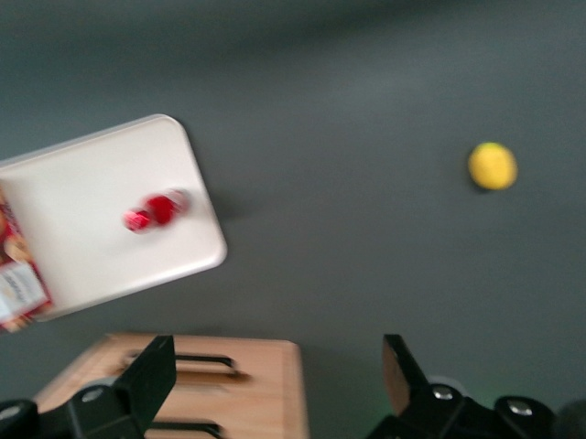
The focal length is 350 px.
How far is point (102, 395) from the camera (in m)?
0.098
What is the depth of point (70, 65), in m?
0.543
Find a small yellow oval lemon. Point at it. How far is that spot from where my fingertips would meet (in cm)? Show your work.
Where the fingertips would meet: pixel (275, 341), depth ≈ 15.5 cm
Small yellow oval lemon: pixel (491, 160), depth ≈ 56.4 cm
Forward = object depth - fingertip depth = 56.4 - 15.5 = 40.9 cm
Right of the fingertips ≈ 32.2 cm
Down from the fingertips ≈ -14.9 cm
Straight-line distance = √(forward² + right² + down²) = √(40.9² + 32.2² + (-14.9)²) = 54.1 cm
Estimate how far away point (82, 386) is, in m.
0.448
